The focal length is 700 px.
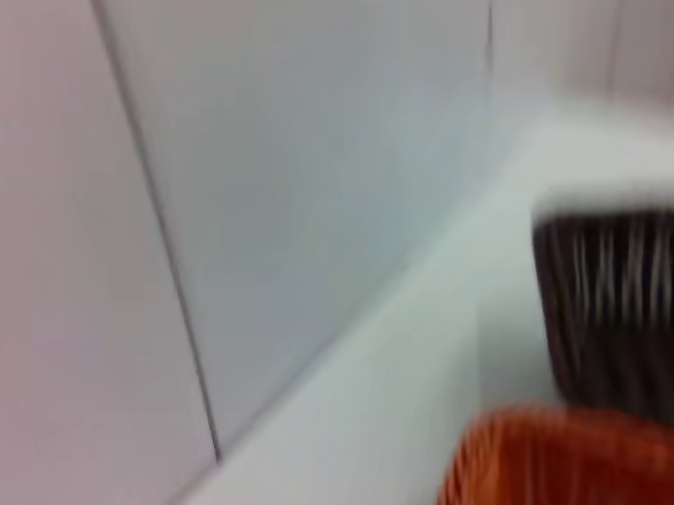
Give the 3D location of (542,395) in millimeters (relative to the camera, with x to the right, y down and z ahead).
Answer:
(150, 105, 522)

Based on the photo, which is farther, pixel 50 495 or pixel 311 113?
pixel 311 113

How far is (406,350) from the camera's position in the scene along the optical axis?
1.798 ft

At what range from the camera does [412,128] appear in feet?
1.840

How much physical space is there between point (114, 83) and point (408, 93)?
281 millimetres

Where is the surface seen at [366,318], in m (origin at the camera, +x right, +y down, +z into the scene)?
(0.024, 0.054, 0.576)

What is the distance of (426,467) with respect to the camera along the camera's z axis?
463 millimetres

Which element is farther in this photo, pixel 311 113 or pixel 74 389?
pixel 311 113

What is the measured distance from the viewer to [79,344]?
33.4 cm

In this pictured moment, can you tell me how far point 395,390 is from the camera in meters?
0.515

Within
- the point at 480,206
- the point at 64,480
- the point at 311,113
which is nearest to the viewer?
the point at 64,480

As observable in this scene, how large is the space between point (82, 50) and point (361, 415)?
1.022 feet

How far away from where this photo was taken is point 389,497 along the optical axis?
444mm

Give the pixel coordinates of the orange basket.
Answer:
(556,464)

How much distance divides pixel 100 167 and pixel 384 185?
0.918 feet

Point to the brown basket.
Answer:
[620, 305]

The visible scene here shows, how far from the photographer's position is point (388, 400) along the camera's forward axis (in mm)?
506

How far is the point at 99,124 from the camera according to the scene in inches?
12.04

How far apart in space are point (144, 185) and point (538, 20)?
1.734 ft
